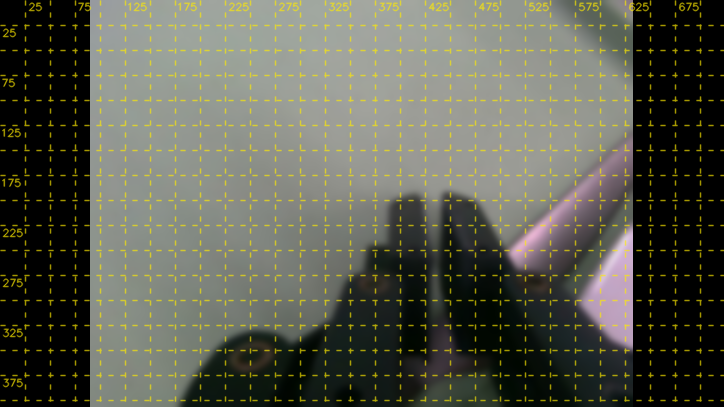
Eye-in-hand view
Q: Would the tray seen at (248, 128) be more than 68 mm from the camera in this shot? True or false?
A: true
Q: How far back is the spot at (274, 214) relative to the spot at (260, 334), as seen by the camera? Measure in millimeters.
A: 67 mm
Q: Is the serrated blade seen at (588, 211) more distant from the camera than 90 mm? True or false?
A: true
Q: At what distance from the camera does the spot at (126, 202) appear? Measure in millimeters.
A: 140 mm
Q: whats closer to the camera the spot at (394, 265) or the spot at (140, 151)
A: the spot at (394, 265)
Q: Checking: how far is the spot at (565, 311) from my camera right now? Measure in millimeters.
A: 60 mm
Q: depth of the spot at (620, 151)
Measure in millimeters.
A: 109 mm
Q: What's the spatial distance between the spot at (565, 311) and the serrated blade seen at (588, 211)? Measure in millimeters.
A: 64 mm
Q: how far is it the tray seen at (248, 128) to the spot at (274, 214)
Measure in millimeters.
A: 32 mm
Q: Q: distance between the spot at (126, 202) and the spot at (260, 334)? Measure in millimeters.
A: 105 mm
